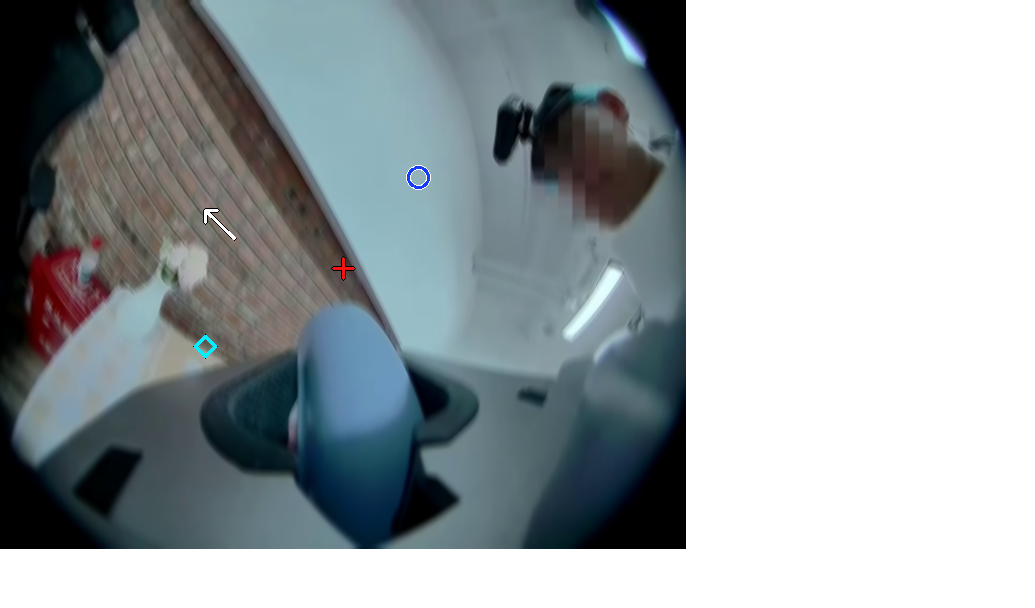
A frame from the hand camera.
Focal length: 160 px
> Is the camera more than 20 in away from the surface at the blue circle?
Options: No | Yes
Yes
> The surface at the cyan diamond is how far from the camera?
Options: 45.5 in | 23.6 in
23.6 in
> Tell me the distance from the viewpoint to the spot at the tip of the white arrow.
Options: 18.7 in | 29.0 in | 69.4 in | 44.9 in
18.7 in
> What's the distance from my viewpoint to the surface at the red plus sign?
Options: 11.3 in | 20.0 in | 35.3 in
35.3 in
